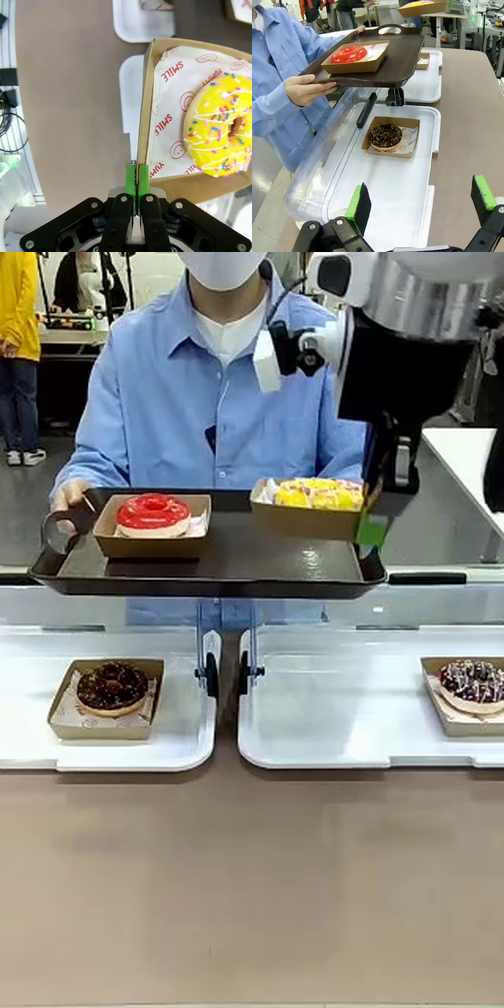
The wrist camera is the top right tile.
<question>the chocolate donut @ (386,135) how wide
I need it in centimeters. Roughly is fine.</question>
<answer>about 10 cm</answer>
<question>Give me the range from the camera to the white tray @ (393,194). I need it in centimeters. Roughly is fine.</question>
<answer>about 42 cm</answer>
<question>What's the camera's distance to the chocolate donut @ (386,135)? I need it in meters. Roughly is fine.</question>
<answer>about 0.54 m</answer>
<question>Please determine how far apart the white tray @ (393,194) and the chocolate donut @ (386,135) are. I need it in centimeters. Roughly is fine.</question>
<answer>about 18 cm</answer>
